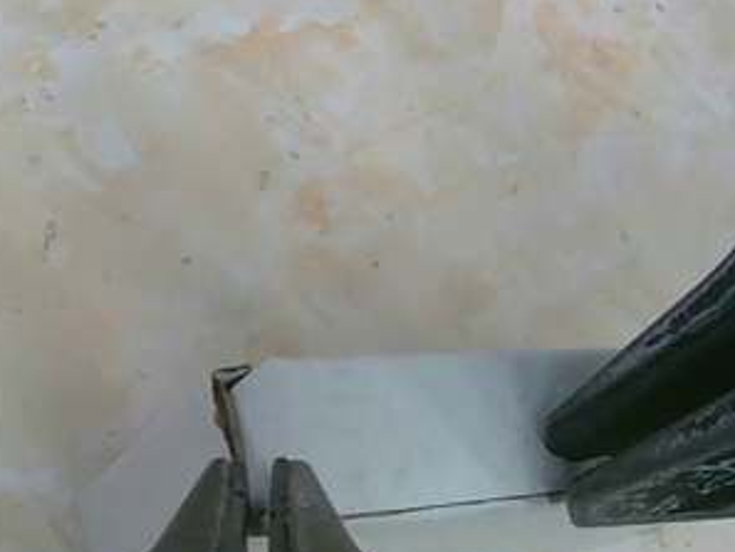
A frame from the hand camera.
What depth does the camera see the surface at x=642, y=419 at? About 17.2 cm.
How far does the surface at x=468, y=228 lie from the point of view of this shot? Somewhere near 30.4 cm.
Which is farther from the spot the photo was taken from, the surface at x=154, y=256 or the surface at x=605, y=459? The surface at x=154, y=256 sits farther back.
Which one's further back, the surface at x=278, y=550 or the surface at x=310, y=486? The more distant is the surface at x=310, y=486.
